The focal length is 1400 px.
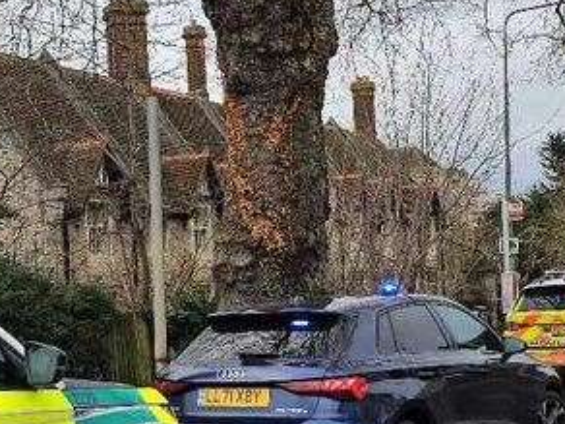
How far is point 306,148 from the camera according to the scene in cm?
1361

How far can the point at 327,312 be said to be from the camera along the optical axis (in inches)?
366

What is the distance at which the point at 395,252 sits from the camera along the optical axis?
82.3 ft

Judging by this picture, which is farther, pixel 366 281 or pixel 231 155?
pixel 366 281

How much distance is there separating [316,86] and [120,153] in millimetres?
10667

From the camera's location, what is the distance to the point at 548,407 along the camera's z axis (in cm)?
1182

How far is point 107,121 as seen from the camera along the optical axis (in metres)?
23.6

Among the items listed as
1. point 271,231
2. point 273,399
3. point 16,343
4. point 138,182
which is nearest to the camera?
point 16,343

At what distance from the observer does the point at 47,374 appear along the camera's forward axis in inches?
220

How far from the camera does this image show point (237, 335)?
9.53 meters

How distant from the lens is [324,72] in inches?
546

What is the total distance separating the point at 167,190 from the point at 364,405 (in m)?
24.8

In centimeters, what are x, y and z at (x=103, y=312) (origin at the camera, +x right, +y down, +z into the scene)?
(-232, 131, 1815)

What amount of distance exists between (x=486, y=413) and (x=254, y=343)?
219 cm

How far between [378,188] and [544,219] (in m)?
32.8

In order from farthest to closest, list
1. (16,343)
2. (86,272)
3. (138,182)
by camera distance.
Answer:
(86,272)
(138,182)
(16,343)

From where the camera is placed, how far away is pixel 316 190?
13.7 meters

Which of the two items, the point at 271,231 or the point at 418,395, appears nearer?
the point at 418,395

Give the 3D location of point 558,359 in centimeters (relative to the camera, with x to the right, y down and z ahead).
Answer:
(367, 196, 1930)

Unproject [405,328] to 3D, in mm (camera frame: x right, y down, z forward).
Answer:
(850, 807, 9942)

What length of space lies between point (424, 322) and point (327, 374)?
5.46 feet

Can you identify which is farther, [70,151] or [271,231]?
[70,151]

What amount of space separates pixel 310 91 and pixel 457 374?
14.0ft
